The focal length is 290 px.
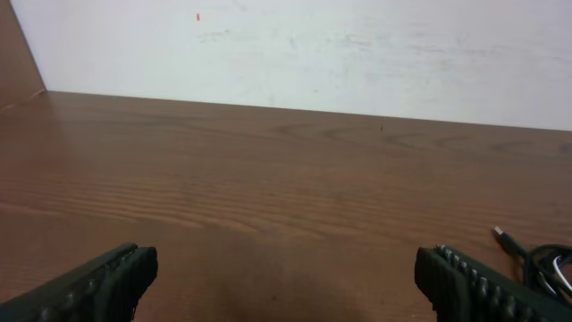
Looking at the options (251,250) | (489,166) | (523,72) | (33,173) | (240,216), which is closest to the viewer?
(251,250)

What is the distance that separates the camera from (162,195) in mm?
369

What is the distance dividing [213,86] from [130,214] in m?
0.336

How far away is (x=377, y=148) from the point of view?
49.2 centimetres

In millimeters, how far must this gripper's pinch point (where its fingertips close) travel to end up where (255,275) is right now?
200

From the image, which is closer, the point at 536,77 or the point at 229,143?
the point at 229,143

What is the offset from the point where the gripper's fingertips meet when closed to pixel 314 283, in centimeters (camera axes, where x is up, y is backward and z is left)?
(-8.2, -17.9, -2.6)

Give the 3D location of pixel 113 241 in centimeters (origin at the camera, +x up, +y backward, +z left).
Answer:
(-8.5, -30.2, 18.3)

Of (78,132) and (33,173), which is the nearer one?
(33,173)

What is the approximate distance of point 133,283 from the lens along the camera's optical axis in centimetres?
8.7

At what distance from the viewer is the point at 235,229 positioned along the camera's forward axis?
327 millimetres

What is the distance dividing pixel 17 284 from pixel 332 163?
380 millimetres

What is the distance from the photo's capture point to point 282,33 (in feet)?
1.737

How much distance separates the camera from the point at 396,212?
1.190 ft

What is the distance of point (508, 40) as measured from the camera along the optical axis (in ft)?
1.687

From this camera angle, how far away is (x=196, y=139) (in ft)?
1.615

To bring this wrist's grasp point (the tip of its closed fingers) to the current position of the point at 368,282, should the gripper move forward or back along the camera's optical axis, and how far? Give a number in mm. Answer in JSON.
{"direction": "forward", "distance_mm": 182}

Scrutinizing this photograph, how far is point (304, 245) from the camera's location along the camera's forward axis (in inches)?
12.27

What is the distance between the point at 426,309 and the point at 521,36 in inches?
20.55

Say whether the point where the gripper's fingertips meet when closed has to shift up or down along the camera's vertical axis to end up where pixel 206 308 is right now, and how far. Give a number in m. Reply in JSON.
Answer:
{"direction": "down", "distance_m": 0.093}

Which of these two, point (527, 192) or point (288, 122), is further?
point (288, 122)

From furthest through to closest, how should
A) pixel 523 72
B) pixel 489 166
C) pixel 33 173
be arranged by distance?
pixel 523 72 → pixel 489 166 → pixel 33 173

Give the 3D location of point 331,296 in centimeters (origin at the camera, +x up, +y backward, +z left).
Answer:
(-12.3, -26.4, -3.9)

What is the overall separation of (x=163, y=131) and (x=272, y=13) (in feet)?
0.933

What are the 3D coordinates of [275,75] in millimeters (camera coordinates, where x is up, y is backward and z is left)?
(169, -571, 25)

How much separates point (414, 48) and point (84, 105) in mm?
651

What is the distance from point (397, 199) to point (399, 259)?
10.3 centimetres
